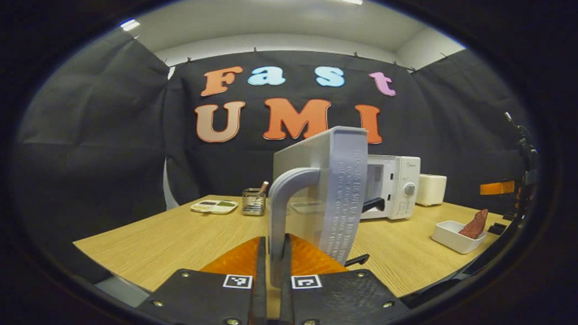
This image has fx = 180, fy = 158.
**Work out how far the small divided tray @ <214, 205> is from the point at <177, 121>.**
The real-world distance between the small divided tray @ <214, 205> and the point at <177, 121> is approximately 82.0 centimetres.

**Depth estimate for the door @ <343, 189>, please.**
In camera coordinates, the door @ <343, 189> has a depth of 12.0 centimetres.

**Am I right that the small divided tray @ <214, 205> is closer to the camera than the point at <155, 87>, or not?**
Yep

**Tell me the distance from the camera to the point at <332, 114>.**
The distance from the camera to the point at <332, 114> is 99.0 centimetres.

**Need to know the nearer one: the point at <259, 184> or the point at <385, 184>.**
For the point at <259, 184> versus the point at <385, 184>, closer to the camera is the point at <385, 184>.

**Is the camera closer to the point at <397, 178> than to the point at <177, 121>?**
Yep

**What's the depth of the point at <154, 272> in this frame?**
Relative to the camera, the point at <154, 272> sits at a depth of 16.1 centimetres.

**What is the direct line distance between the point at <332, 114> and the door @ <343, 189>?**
The point at <332, 114> and the door @ <343, 189> are 96.3 centimetres apart.

